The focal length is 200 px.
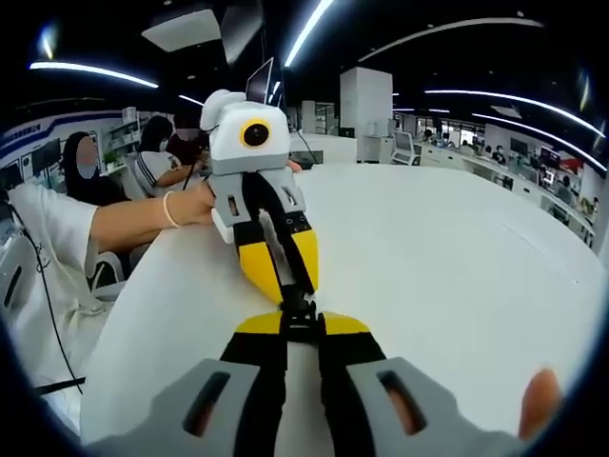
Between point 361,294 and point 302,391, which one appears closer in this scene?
point 302,391

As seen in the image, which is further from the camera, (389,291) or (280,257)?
(280,257)

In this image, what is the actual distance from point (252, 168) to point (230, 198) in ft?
0.108

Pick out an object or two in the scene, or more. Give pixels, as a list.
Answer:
- white sleeve (43, 233)

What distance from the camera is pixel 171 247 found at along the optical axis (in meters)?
0.211

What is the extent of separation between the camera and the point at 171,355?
93 millimetres

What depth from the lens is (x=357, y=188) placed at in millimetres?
410

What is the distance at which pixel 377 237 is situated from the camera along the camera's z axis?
0.774 feet

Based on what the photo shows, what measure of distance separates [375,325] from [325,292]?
5.0 cm

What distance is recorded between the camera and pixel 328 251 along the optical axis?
210 mm

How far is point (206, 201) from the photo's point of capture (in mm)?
215

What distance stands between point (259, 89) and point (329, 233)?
28.22 inches

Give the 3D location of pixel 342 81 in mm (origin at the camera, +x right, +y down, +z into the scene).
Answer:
(964, -3656, 4032)

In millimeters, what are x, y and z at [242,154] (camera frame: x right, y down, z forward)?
(-52, -59, 154)

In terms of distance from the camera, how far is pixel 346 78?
12.472 ft

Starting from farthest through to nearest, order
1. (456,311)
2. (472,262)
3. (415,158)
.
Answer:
(415,158)
(472,262)
(456,311)

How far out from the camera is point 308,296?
15.4cm

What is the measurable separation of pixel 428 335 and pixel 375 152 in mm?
4307
